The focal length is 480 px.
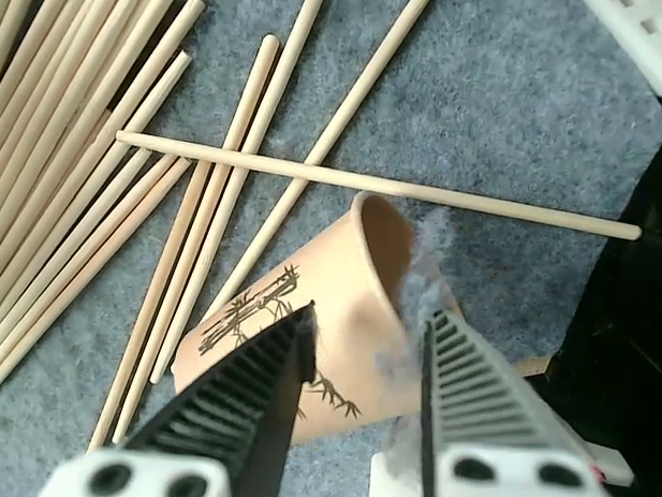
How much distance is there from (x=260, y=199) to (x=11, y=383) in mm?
158

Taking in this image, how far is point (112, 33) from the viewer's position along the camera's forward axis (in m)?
0.17

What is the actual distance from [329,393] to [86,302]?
133 millimetres

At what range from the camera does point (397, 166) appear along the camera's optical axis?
0.597 ft

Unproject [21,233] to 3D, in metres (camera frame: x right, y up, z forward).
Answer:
(-0.129, 0.006, 0.202)

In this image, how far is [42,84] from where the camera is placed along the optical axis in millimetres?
186

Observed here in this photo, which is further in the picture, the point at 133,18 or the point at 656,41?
the point at 133,18

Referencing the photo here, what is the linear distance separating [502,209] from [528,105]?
3.7cm

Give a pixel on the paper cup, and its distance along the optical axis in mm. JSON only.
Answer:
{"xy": [340, 281], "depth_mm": 134}

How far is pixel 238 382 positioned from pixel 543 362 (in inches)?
5.55

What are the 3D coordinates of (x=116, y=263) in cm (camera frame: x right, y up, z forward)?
(-9.3, -0.6, 20.9)

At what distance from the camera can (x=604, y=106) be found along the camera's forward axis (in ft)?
0.54

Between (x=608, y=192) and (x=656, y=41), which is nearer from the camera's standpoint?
(x=656, y=41)

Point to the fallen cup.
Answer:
[255, 329]

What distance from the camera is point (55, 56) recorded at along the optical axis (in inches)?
7.19

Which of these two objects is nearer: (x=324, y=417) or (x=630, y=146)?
(x=324, y=417)

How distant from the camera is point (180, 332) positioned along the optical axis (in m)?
0.21

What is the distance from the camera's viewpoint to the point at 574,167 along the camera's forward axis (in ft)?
0.57

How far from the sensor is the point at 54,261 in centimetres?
20.9
